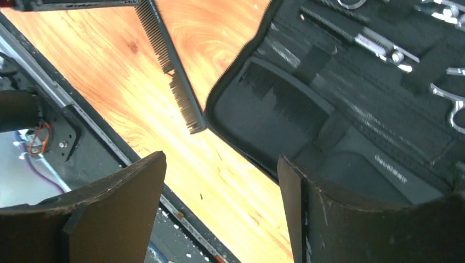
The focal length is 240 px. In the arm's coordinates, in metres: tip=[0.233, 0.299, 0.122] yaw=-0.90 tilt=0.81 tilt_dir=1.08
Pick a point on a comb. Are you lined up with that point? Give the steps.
Comb: at (147, 11)
Going straight down, the gripper lands at: (259, 135)
Error right in the image ≈ -0.143 m
Error up in the image ≈ 0.139 m
Image right, in the arm's axes = (cos(yaw), sin(yaw)) = (cos(-0.90), sin(-0.90)) = (0.622, -0.783)
Image up, in the arm's axes = (-sin(yaw), cos(yaw)) = (0.783, 0.622)
Move = error right · image right + error up · image up = -0.143 · (0.622, -0.783) + 0.139 · (0.783, 0.622) = (0.020, 0.198) m
New position = tip + move = (0.233, 0.299) + (0.020, 0.198) = (0.253, 0.497) m
Length of the move = √(0.020² + 0.198²) = 0.199 m
Lined up (within 0.02 m)? 0.199 ≥ 0.02, so no
